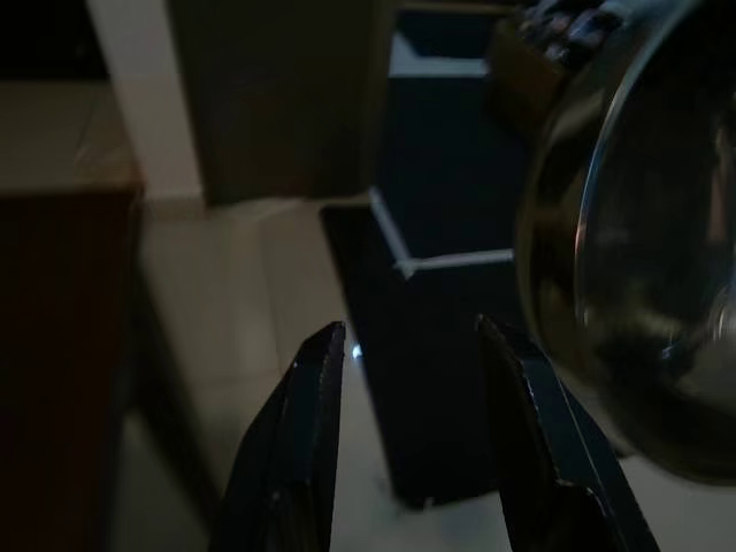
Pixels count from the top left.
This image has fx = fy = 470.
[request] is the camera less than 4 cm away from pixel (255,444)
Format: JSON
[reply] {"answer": false}
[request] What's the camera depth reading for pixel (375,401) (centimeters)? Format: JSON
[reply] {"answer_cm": 89}
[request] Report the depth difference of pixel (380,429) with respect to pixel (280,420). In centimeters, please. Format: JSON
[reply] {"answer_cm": 79}
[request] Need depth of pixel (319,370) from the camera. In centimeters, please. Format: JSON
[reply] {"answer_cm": 8}
